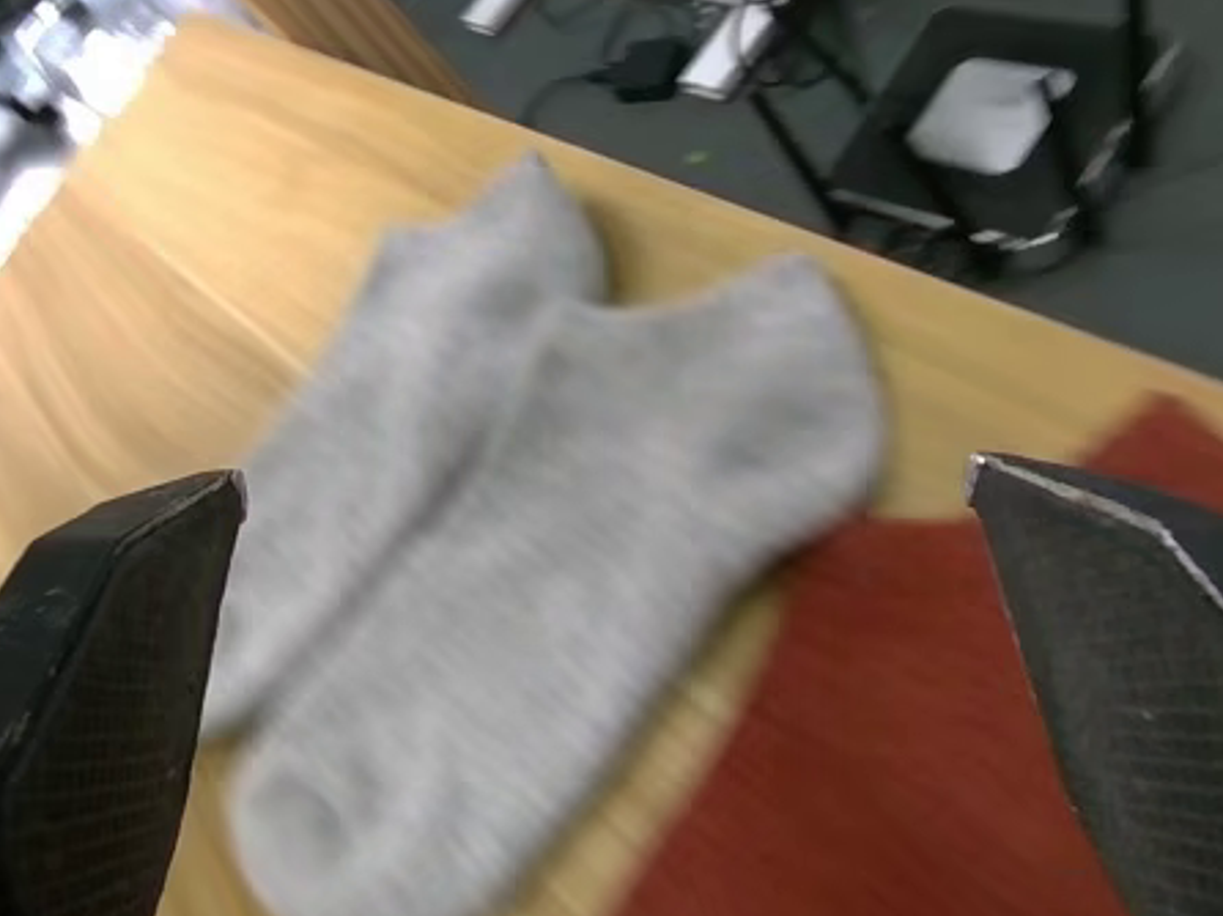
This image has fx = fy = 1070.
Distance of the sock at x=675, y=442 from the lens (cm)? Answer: about 24.2 centimeters
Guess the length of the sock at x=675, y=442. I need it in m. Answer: about 0.194 meters
